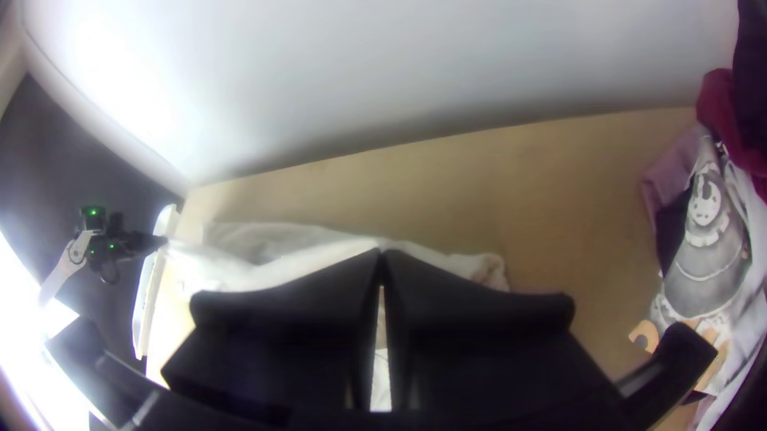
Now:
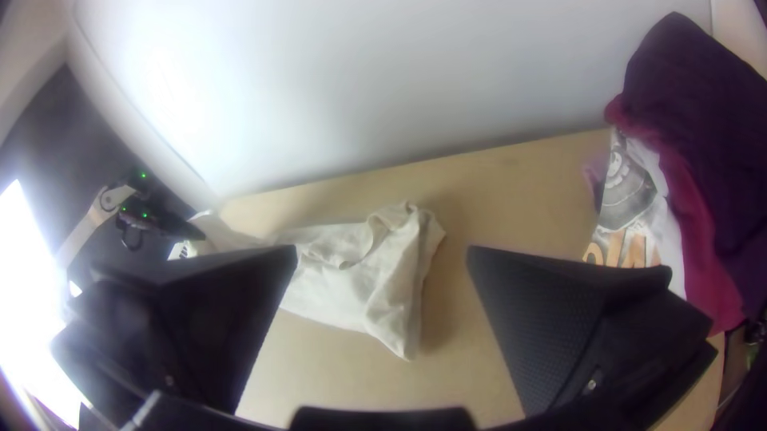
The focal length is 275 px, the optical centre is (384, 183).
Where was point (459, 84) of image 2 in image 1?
[450, 30]
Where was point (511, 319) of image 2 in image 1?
on the gripper
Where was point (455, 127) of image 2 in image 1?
[448, 91]
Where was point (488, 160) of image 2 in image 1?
[498, 148]
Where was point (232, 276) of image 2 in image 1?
on the gripper
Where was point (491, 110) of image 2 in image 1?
[499, 68]
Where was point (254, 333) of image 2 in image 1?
on the gripper
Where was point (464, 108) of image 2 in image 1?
[460, 64]
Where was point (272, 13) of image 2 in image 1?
out of view
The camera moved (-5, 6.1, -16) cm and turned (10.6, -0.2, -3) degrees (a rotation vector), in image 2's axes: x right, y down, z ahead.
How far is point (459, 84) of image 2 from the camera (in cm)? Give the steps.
In image 1: (450, 30)
Lens distortion: too large to triangulate
Depth by eye ≈ 49.8 cm
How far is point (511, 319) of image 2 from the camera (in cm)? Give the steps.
In image 1: it moves with the camera, so can't triangulate
Depth by eye ≈ 7.1 cm
